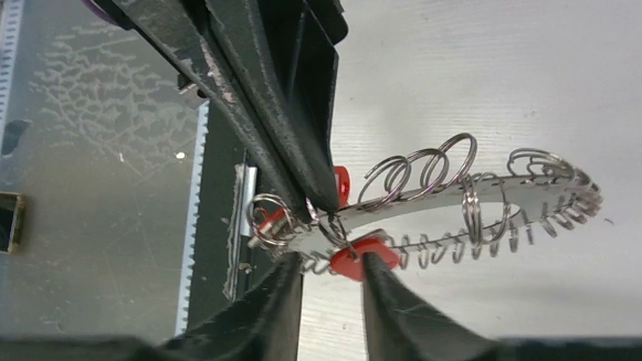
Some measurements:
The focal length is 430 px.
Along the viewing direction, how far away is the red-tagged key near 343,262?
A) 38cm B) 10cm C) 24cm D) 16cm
D
